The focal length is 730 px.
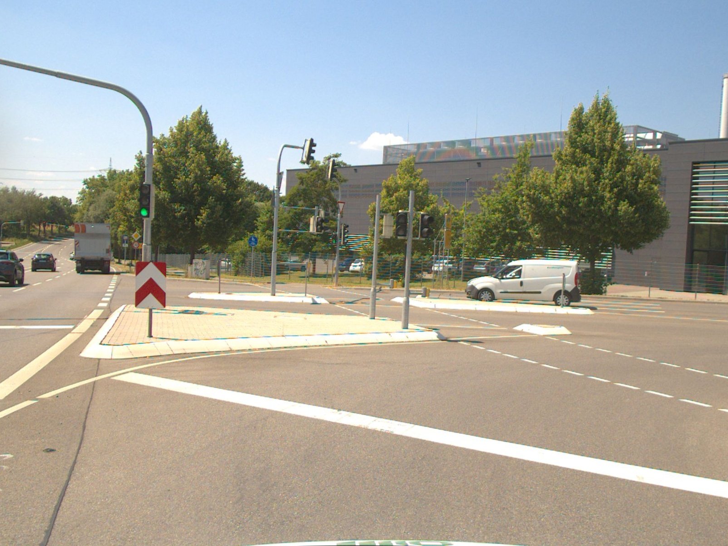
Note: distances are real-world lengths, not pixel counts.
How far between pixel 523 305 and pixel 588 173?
11.8 meters

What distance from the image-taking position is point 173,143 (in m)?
51.2

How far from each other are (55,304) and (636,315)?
20.0 meters

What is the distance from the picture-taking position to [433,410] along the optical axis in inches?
320

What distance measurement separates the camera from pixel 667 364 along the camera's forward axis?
1466cm

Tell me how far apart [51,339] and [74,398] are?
19.0ft

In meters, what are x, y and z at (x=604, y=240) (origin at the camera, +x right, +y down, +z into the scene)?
(12.48, -1.58, 38.32)

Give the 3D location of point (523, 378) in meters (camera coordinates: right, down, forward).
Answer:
(2.44, 1.53, 11.27)

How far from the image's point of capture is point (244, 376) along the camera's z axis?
9781 mm

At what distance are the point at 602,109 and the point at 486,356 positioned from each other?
28266 mm

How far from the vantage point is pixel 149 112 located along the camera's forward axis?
61.1 feet

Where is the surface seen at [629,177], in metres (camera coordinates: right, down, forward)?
(13.13, -4.53, 36.55)

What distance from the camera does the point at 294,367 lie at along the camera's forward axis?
35.9 feet

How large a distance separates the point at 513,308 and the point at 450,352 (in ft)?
44.7

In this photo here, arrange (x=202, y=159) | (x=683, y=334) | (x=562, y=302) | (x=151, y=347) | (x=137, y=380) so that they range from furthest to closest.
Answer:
(x=202, y=159) > (x=562, y=302) > (x=683, y=334) > (x=151, y=347) > (x=137, y=380)

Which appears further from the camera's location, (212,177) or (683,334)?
(212,177)

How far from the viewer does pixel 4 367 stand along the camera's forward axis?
9889 mm

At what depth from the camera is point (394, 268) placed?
56419mm

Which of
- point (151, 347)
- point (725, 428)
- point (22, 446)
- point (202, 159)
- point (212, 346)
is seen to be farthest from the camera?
point (202, 159)

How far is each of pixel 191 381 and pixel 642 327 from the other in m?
17.1

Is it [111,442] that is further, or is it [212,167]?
[212,167]

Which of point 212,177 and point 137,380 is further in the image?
point 212,177

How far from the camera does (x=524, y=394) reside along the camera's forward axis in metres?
9.58
